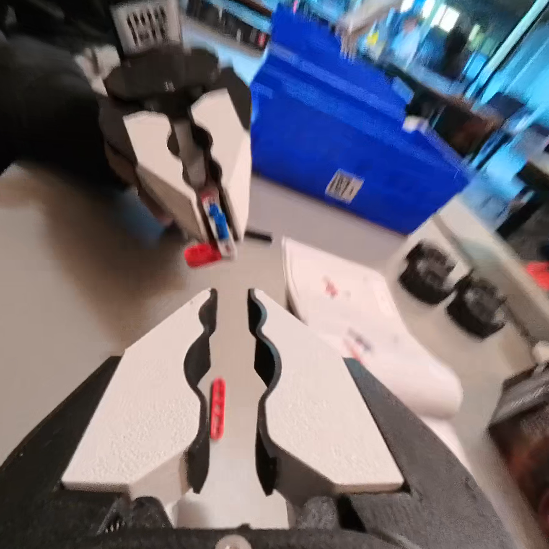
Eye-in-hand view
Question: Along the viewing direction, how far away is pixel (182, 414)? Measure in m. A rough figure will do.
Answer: roughly 0.07 metres

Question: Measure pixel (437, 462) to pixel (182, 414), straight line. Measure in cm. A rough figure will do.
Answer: roughly 5 centimetres

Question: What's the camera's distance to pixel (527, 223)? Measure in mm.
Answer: roughly 2544 millimetres

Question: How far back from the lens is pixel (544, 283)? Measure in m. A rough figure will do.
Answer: roughly 2.44 metres

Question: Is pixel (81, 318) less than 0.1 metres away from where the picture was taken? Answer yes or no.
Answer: no

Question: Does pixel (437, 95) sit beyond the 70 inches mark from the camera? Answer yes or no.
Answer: yes

